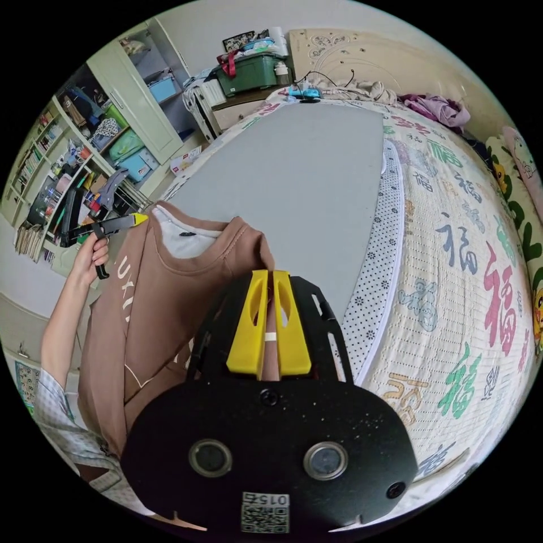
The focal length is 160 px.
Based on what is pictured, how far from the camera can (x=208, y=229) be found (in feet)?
0.92

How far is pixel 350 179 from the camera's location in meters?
0.26

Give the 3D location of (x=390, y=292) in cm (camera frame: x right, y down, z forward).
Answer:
(16.4, 2.4, 17.7)

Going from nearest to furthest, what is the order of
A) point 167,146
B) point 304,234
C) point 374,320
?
point 374,320 → point 304,234 → point 167,146

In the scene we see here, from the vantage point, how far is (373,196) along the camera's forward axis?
0.23m

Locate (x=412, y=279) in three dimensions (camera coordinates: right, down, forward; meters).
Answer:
(0.209, 0.007, 0.176)

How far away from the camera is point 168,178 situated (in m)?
1.61

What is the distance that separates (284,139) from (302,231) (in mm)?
364

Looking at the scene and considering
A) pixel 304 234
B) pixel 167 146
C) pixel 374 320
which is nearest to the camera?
pixel 374 320

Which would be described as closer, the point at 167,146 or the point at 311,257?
the point at 311,257

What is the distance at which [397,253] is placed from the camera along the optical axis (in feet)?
0.63

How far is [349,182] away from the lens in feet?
0.84

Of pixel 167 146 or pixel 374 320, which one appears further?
pixel 167 146

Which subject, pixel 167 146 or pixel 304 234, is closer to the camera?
pixel 304 234

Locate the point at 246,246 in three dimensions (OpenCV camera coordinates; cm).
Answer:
(-3.1, -3.9, 22.0)

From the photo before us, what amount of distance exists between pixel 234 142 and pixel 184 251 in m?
0.47

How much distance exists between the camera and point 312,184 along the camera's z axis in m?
0.27

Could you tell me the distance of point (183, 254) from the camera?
27.5 cm

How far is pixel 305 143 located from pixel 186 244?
15.77 inches

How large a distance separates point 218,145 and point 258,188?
42.5 cm

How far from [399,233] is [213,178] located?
44.5cm

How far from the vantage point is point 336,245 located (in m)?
0.22

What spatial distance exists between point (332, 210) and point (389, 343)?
217 mm
